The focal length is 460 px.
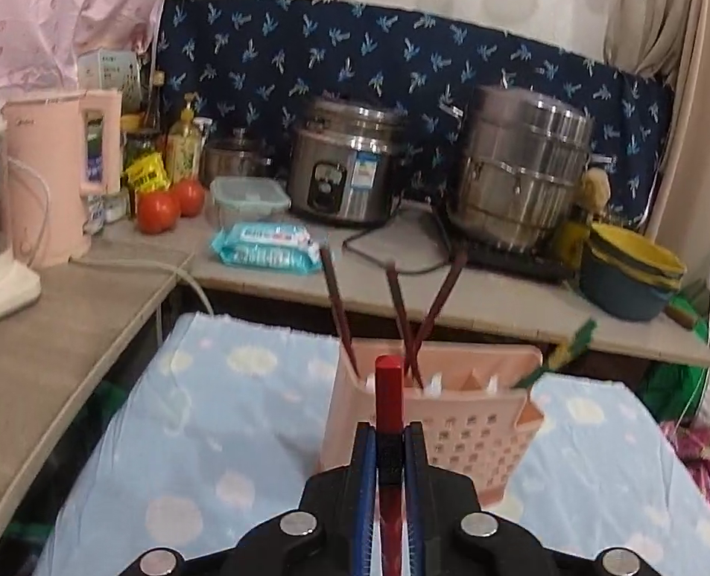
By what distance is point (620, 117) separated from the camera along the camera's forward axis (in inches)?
41.14

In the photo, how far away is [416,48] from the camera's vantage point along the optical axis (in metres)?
1.044

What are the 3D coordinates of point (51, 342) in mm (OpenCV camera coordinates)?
(-333, 54, 418)

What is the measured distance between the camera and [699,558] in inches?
12.73

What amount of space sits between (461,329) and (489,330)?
0.048 metres

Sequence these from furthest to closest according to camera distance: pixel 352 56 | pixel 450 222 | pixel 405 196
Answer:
1. pixel 405 196
2. pixel 352 56
3. pixel 450 222

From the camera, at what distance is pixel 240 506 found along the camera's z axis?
0.342 metres

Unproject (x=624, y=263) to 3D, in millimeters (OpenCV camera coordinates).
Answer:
(517, -55, 775)

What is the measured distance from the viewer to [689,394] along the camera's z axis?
84.5cm

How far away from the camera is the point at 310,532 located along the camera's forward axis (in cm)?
7.3

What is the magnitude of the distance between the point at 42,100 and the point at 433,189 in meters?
1.013

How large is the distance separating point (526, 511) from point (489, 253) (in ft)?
1.912

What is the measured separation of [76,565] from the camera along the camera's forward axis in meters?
0.251

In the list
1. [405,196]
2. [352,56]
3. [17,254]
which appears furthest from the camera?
[405,196]

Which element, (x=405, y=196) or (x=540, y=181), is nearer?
(x=540, y=181)

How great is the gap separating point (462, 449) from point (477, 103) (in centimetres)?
72.0

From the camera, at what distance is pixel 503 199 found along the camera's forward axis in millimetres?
846

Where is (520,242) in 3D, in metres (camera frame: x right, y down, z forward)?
(0.334, -0.096, 0.887)

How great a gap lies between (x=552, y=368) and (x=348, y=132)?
0.713 metres

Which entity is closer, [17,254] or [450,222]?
[17,254]

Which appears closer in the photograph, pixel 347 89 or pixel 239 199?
pixel 239 199

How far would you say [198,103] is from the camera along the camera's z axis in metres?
1.154

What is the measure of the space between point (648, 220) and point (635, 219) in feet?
0.160
